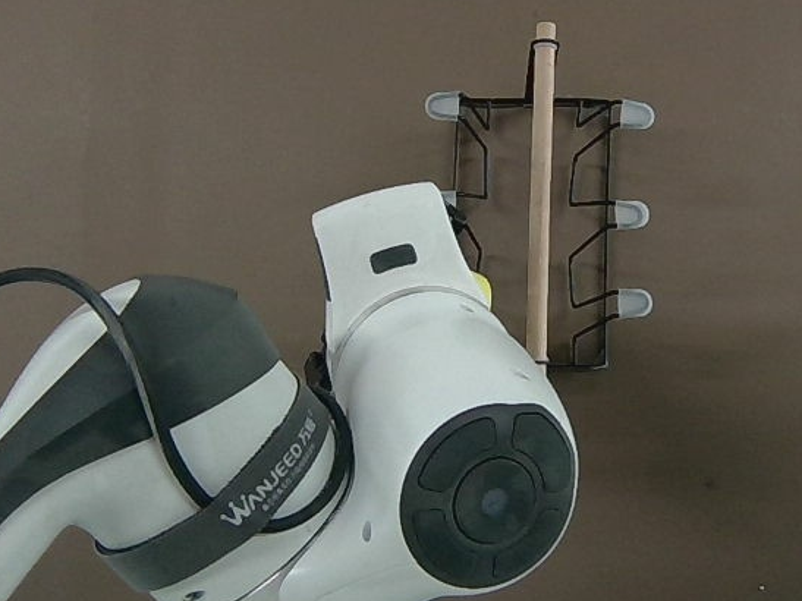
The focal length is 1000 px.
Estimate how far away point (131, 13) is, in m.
0.88
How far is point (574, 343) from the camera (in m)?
0.84
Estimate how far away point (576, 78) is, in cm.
87.6
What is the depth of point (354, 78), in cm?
87.6
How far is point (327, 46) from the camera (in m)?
0.88
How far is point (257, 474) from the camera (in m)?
0.37
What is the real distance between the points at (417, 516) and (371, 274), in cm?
15.4
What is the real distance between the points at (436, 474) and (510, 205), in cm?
51.0
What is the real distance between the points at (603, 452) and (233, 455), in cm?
51.3
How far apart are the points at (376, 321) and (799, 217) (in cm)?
50.4
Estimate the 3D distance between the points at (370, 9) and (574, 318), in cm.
32.4
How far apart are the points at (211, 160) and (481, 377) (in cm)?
57.1
